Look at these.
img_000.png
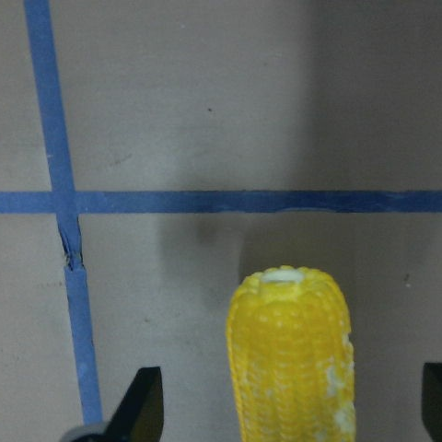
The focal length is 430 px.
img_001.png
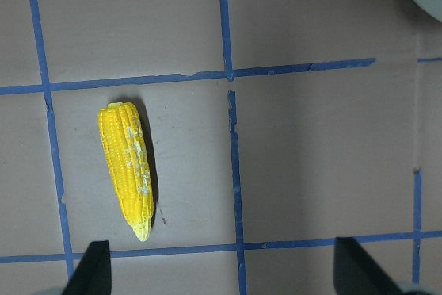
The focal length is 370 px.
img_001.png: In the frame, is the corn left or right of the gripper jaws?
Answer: left
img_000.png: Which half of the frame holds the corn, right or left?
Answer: right
